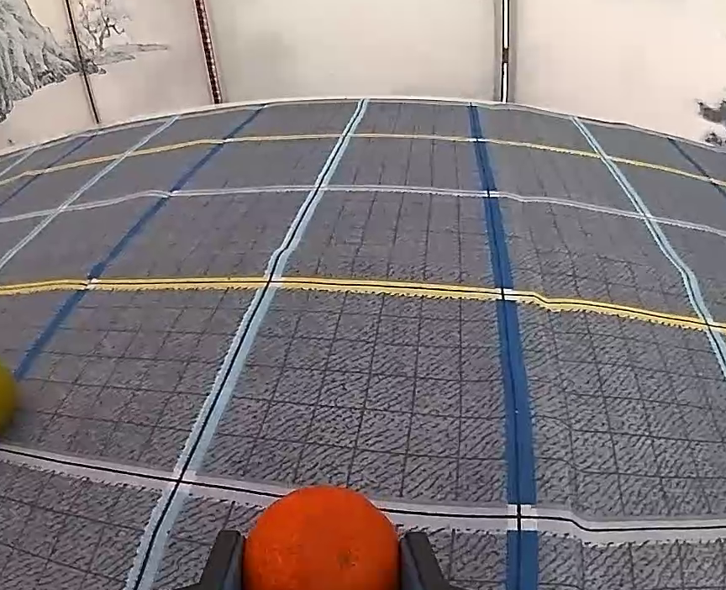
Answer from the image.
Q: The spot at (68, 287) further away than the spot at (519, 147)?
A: No
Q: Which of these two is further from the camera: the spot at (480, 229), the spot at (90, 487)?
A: spot at (480, 229)
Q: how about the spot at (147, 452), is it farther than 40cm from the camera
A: No
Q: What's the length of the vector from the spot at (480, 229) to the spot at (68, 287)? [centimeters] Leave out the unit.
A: 22
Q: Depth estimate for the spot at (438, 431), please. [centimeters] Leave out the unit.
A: 16
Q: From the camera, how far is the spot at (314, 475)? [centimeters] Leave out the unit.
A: 15
